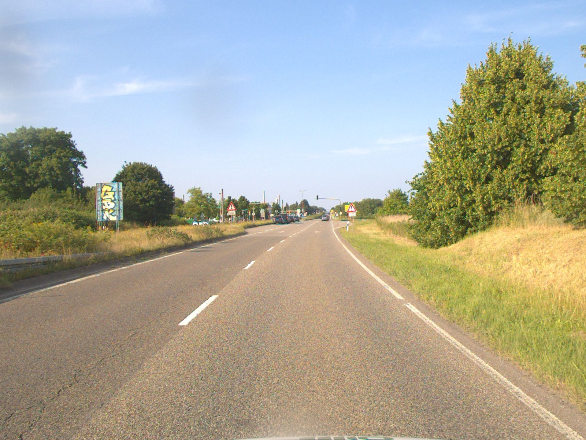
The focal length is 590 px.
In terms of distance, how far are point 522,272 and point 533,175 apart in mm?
13178

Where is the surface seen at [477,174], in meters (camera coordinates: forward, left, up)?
(24.84, -7.83, 1.85)

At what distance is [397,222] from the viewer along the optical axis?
49745 millimetres

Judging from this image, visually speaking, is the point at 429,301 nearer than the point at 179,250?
Yes

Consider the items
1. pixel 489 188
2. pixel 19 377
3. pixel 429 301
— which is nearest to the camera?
pixel 19 377

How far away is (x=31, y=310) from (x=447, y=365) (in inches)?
262

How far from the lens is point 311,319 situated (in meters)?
8.72

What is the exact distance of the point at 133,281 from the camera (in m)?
13.6

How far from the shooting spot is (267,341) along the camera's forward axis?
286 inches

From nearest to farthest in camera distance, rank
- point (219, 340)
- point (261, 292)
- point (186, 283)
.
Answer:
1. point (219, 340)
2. point (261, 292)
3. point (186, 283)

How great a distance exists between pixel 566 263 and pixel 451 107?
17361 mm

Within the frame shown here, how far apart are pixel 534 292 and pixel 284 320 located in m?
4.12

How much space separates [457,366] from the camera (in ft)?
20.1

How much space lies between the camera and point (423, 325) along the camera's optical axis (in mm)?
8324

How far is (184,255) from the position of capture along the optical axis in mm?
22785

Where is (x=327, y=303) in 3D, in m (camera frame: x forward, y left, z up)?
(10.38, -0.61, -1.39)

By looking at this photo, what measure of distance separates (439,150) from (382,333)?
853 inches

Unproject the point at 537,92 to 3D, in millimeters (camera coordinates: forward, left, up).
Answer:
(24677, -10384, 5142)

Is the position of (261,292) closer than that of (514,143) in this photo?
Yes

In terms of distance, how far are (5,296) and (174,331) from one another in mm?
5044

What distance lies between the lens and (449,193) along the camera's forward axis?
84.7ft

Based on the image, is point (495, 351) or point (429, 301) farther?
point (429, 301)

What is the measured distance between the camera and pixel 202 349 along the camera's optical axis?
22.1ft
